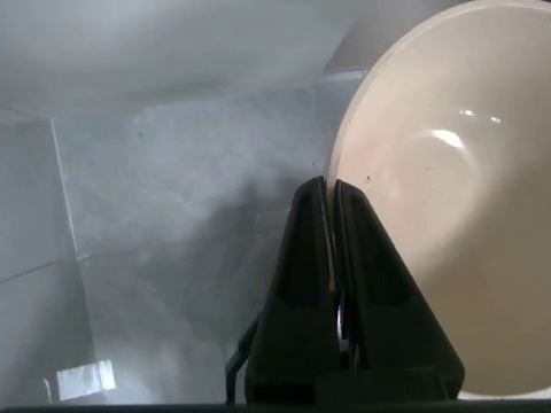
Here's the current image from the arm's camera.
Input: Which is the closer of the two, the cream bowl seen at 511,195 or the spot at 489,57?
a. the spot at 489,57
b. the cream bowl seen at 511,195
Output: a
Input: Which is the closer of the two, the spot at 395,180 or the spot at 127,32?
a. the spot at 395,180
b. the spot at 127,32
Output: a
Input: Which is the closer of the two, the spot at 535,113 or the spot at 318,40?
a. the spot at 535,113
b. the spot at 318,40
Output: a
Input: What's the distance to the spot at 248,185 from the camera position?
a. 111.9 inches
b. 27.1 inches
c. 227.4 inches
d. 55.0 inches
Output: b
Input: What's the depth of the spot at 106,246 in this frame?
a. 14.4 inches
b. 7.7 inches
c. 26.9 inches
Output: c
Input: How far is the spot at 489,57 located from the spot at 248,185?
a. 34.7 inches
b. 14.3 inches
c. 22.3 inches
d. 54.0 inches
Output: c
